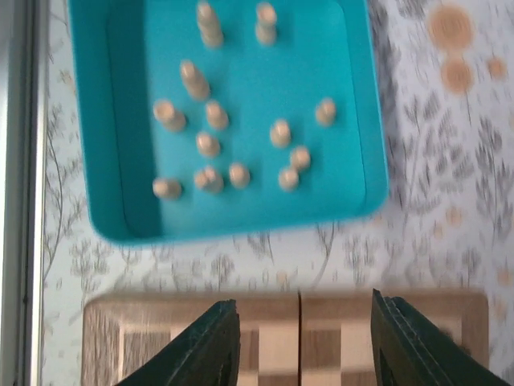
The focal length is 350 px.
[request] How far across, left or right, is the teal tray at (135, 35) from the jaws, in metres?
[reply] left: 0.137 m
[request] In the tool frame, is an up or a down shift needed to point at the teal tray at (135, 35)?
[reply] up
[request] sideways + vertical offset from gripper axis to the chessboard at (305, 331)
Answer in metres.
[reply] left: 0.005 m, down: 0.118 m
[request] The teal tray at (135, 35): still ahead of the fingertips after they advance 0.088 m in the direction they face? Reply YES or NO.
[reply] YES
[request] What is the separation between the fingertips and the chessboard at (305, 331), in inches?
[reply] 6.3 in
